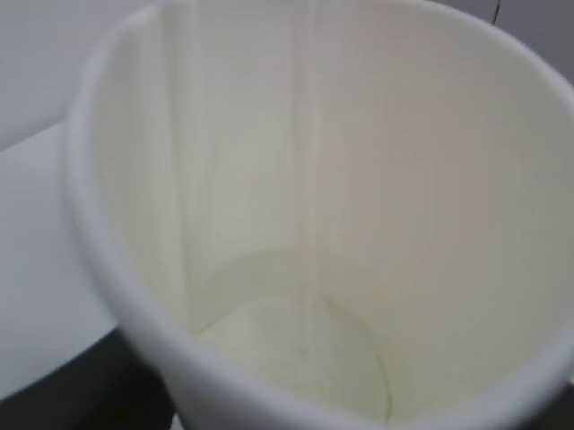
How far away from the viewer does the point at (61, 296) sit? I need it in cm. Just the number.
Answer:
29.8
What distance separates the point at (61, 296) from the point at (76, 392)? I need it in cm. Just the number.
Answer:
25.7
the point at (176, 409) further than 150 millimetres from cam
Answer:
No.
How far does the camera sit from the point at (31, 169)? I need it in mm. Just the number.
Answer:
416
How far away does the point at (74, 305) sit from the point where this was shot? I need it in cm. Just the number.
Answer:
29.2
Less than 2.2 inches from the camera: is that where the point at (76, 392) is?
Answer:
No.
